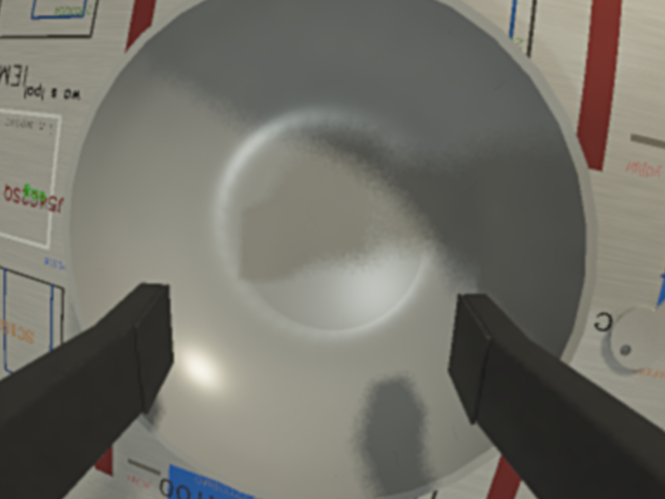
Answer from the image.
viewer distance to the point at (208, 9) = 14 centimetres
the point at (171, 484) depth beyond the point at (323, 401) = 4 centimetres
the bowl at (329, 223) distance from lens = 18 centimetres
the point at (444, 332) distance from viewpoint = 17 centimetres
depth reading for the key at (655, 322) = 16 centimetres
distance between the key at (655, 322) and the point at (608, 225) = 4 centimetres
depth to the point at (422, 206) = 17 centimetres
